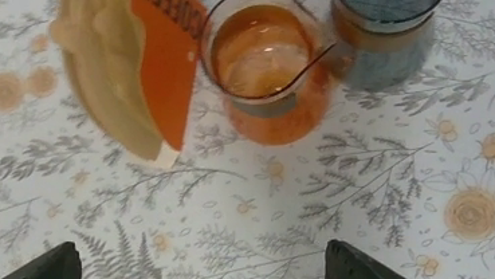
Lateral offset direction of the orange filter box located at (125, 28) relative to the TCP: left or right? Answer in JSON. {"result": "left"}
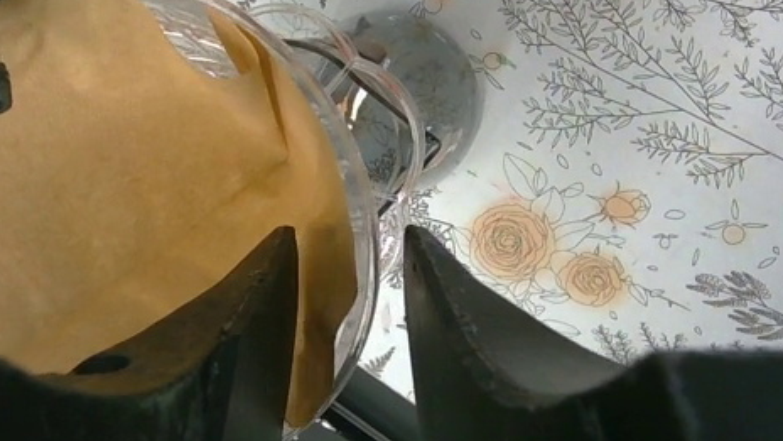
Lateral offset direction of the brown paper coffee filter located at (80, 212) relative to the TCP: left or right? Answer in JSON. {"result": "left"}
